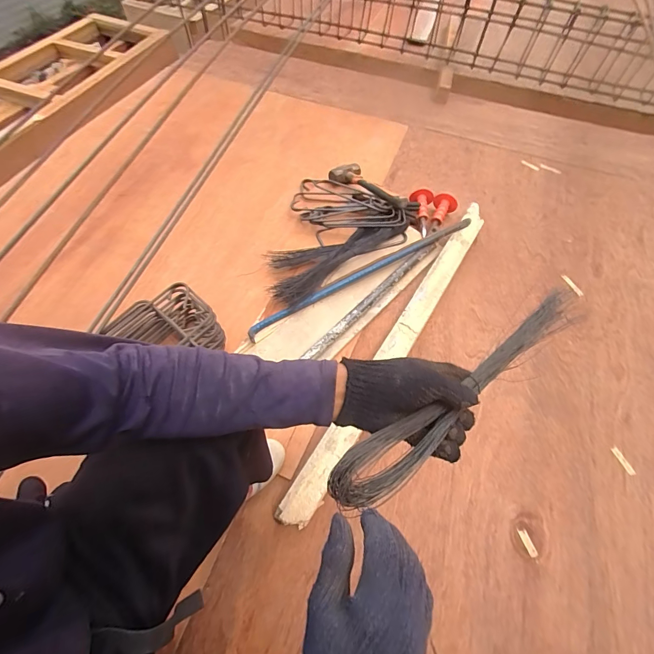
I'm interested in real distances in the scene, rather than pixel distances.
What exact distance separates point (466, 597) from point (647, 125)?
2.12 meters

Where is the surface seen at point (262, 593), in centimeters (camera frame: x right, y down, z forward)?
(-12.0, 49.6, 67.3)

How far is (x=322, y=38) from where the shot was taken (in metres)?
1.85

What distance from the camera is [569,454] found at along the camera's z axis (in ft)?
2.67

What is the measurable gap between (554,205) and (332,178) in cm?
80.8

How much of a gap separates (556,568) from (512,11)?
2.02m

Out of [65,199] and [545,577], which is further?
[65,199]

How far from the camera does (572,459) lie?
80.9 cm

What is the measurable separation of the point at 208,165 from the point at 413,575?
97.9 cm

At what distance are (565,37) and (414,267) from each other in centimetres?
144.6

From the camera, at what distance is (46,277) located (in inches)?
41.99

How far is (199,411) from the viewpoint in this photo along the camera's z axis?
0.33 m

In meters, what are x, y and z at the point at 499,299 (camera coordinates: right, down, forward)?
(0.506, -0.082, 1.051)

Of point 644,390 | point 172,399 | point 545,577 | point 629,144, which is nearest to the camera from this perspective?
point 172,399

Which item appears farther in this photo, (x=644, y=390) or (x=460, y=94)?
(x=460, y=94)

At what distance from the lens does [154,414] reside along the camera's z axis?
0.32 m

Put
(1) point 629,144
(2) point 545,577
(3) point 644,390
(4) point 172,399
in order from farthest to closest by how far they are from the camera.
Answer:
(1) point 629,144 > (3) point 644,390 > (2) point 545,577 > (4) point 172,399

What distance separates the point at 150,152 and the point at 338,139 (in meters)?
0.71

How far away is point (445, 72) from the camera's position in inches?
65.34

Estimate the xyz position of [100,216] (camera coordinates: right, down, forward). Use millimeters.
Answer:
(-751, -366, 1174)

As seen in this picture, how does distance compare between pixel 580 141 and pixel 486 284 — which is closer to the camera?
pixel 486 284

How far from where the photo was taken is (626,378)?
0.90m

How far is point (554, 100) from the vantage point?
1.72m
